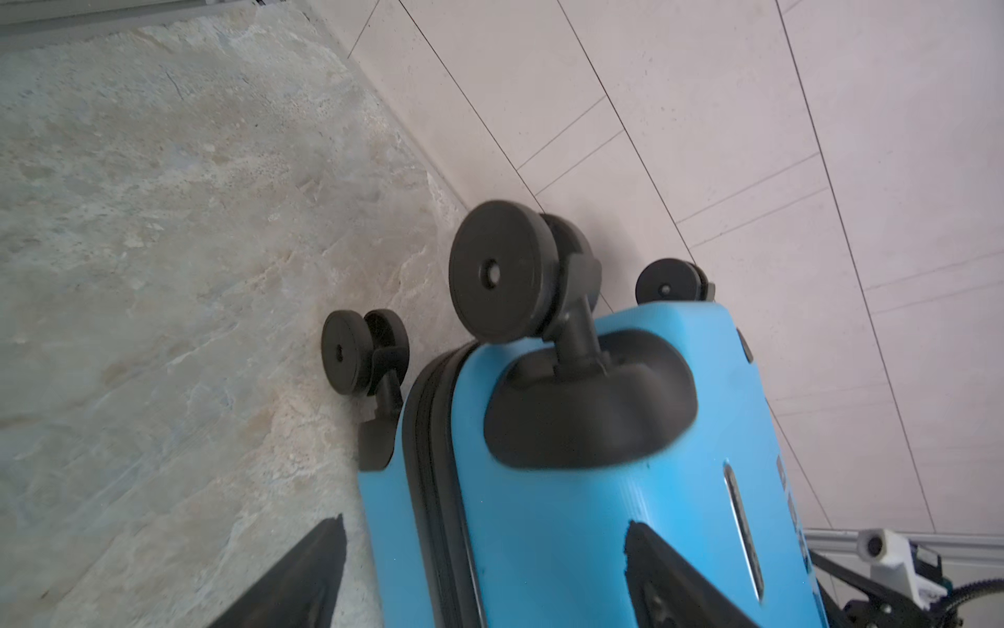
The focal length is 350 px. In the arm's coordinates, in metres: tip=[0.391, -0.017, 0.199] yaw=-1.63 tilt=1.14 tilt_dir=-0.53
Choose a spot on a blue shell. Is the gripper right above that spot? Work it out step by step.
Blue shell: pixel (570, 490)
Where the gripper would land: (259, 534)
Offset right in the image ≈ 0.048 m
Offset up in the image ≈ 0.014 m
Image right, in the arm's axes = (cos(yaw), sin(yaw)) = (cos(-1.63), sin(-1.63)) = (-0.059, -0.998)
Image up, in the arm's axes = (-sin(yaw), cos(yaw)) = (0.998, -0.059)
Move = offset right × image right + offset up × image up = 0.048 × (-0.059, -0.998) + 0.014 × (0.998, -0.059) = (0.011, -0.049) m
Goal = tip + move = (0.391, -0.017) + (0.011, -0.049) = (0.402, -0.066) m
Length of the move = √(0.011² + (-0.049)²) = 0.050 m
Lined up (within 0.02 m)? 0.050 ≥ 0.02, so no
